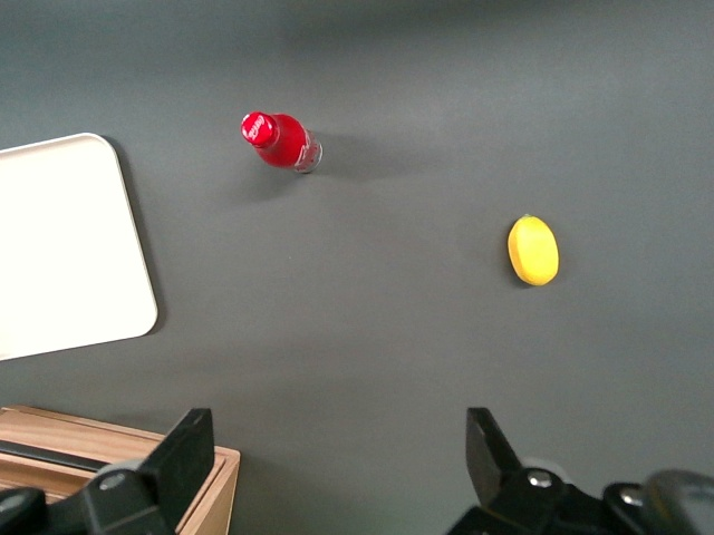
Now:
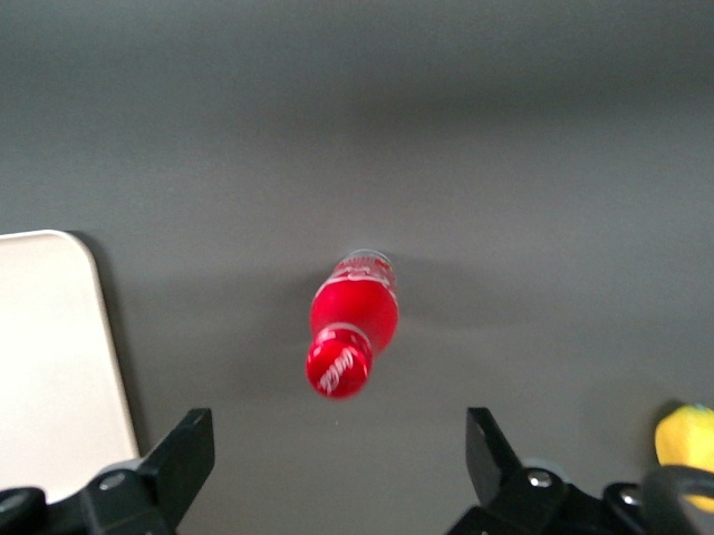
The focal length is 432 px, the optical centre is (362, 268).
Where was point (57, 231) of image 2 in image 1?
[90, 133]
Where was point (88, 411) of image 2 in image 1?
[118, 259]
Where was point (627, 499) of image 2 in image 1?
on the gripper
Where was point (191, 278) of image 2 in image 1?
[183, 158]
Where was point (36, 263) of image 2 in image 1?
[78, 156]
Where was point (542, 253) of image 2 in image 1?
[413, 121]
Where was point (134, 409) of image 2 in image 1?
[149, 256]
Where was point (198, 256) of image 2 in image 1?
[186, 143]
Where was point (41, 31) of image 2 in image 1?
[75, 0]
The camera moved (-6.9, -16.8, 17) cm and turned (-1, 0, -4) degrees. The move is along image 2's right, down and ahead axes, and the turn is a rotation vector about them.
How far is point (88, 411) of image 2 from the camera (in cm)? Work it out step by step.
Match in image 1: (118, 259)
Lens distortion: small
Without the rotation = (118, 259) rotated by (1, 0, 4) degrees = (119, 234)
Disparity in y = 234 - 411 = -177 px
Pixels from centre = 234 - 268 = -34 px
Depth = (focal length × move down - pixels from centre × move ahead) / disparity = (432 × (-16.8) - (-34) × 17) / (-177) = (-7257.6 - (-578)) / (-177) = -6679.6 / (-177) = 37.7 cm
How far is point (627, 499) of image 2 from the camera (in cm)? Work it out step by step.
Match in image 1: it moves with the camera, so can't triangulate
Estimated depth ≈ 8.6 cm
